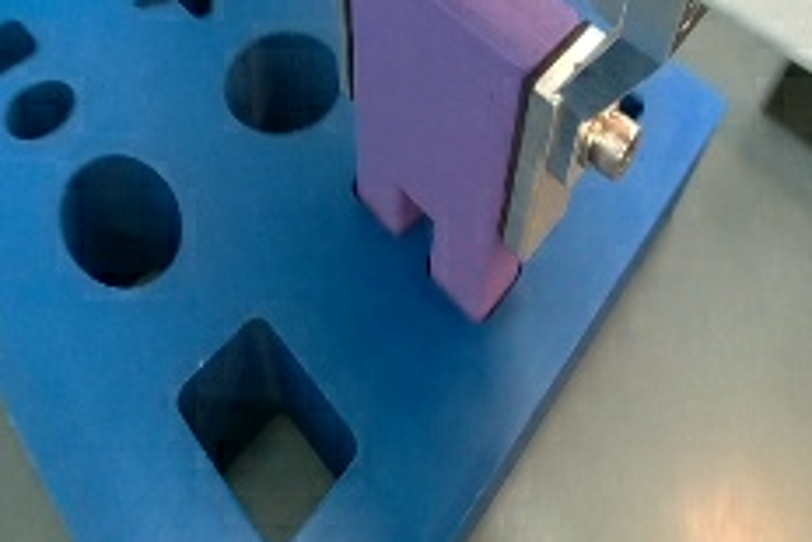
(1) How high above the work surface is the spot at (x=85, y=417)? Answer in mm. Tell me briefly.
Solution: Its height is 48 mm.
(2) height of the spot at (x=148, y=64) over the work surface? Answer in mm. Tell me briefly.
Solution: Its height is 49 mm.
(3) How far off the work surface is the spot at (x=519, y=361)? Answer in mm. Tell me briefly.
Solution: It's 48 mm up.
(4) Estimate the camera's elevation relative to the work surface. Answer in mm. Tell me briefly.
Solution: It's 182 mm up.
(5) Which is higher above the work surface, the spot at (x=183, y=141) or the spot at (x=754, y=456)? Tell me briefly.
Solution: It's the spot at (x=183, y=141).
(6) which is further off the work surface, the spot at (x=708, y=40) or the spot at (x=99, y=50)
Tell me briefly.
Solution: It's the spot at (x=99, y=50).
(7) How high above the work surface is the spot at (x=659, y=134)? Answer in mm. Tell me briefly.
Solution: Its height is 48 mm.
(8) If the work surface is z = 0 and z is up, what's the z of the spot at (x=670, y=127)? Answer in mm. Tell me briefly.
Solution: It's 48 mm up.
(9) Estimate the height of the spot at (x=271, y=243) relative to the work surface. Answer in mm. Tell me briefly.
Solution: It's 48 mm up.
